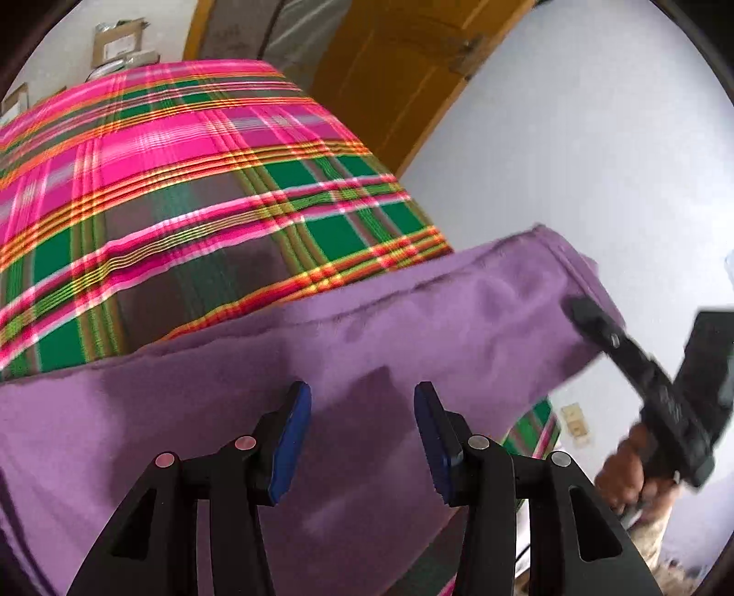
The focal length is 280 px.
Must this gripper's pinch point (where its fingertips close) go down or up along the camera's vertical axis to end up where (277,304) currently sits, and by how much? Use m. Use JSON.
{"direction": "up", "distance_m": 0.041}

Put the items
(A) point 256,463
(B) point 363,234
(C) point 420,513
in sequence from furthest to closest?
(B) point 363,234 > (C) point 420,513 > (A) point 256,463

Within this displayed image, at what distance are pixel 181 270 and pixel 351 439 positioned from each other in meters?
0.130

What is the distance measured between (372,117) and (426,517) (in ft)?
4.326

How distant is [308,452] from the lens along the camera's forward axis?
113 mm

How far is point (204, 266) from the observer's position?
0.471 ft

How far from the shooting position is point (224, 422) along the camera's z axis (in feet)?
0.339

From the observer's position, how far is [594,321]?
0.470ft

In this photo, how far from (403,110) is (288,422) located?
115.3cm

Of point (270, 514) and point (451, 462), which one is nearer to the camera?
point (451, 462)

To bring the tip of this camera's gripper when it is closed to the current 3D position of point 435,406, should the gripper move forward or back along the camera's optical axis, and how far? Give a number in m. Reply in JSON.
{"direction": "back", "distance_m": 0.032}

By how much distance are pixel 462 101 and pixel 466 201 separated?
1.434 ft

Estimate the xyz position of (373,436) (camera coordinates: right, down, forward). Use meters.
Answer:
(0.004, 0.059, 0.129)

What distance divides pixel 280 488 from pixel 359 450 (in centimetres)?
6.1

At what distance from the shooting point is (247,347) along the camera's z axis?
12.0 centimetres

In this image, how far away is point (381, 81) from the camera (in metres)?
0.906

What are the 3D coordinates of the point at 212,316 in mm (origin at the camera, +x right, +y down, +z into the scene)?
(-81, 1, 133)

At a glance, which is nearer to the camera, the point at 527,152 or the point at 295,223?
the point at 295,223

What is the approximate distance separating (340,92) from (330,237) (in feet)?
4.752

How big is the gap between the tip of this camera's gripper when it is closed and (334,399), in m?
0.016

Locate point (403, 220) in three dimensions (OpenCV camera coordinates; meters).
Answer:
(0.034, -0.086, 0.246)

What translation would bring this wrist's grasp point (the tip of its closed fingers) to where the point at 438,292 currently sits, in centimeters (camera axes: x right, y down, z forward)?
(4.5, -4.9, 4.2)

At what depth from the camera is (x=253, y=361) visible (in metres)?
0.118

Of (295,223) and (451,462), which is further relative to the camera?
(295,223)

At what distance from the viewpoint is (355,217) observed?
0.720 ft

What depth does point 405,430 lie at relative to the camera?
13.7cm

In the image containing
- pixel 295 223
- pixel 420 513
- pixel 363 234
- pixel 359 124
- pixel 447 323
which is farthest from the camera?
pixel 359 124
